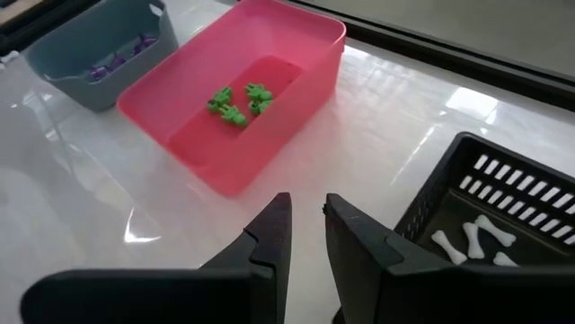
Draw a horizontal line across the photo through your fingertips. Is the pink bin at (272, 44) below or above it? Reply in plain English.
The pink bin at (272, 44) appears above the fingertips in the photo.

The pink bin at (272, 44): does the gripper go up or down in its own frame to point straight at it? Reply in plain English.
For pointing at the pink bin at (272, 44), the required vertical shift in the gripper's frame is up.

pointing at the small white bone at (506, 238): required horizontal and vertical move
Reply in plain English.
142 millimetres right and 66 millimetres down in the gripper frame.

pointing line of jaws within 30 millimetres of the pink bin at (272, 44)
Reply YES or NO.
NO

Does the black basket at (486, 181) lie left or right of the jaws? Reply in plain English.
Right, judging by the image.

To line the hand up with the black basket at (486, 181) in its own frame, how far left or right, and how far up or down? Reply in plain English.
The sideways and vertical offset from the gripper's axis to the black basket at (486, 181) is 130 millimetres right and 30 millimetres down.

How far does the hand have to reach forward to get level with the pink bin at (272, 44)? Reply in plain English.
About 268 millimetres.

